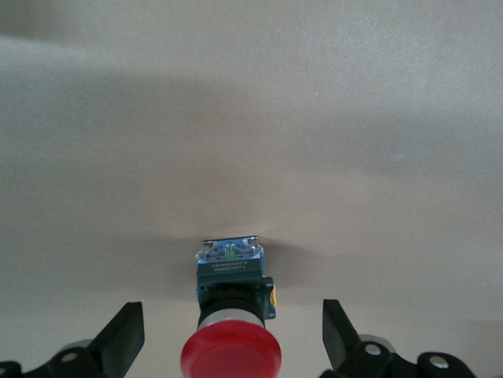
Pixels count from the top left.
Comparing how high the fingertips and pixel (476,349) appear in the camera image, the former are higher.
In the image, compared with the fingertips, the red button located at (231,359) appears lower.
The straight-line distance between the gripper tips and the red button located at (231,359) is 0.055 metres.
